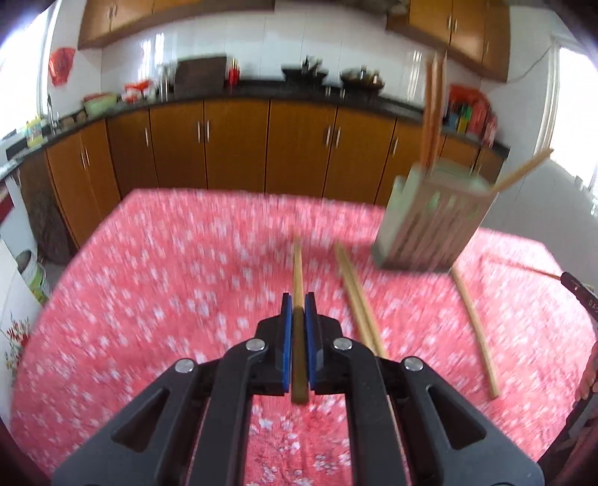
measured depth of the pink floral cloth at (168,280): 23.3 centimeters
distance camera to the grey slotted utensil holder at (430,221): 23.6 centimeters
depth to the spot at pixel (201,196): 37.8 centimeters
the spot at pixel (354,291) distance from lens: 25.6 centimeters
camera-to-spot at pixel (315,149) distance: 128.4 centimeters
the pink floral cloth at (168,280) to the grey slotted utensil holder at (430,221) straight line: 31.1 centimeters
